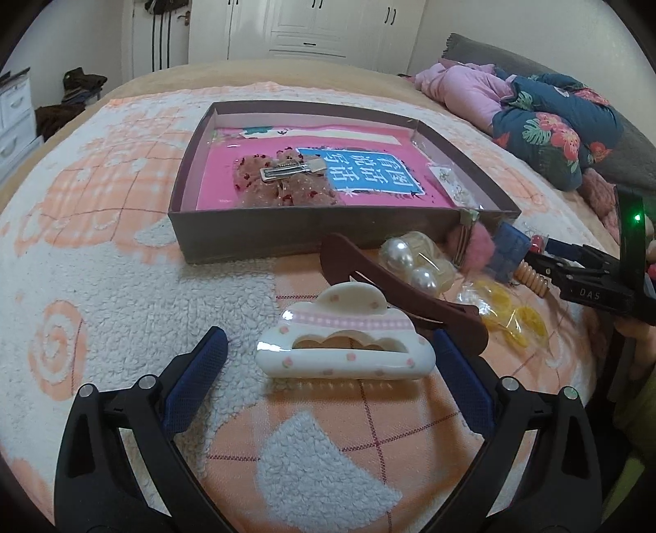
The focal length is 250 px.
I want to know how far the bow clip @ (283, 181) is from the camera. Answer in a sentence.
In camera coordinates, the bow clip @ (283, 181) has a depth of 162 millimetres.
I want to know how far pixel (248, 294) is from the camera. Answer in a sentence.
In camera coordinates, pixel (248, 294) has a depth of 127 millimetres.
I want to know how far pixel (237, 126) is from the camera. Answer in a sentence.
In camera coordinates, pixel (237, 126) has a depth of 269 millimetres.
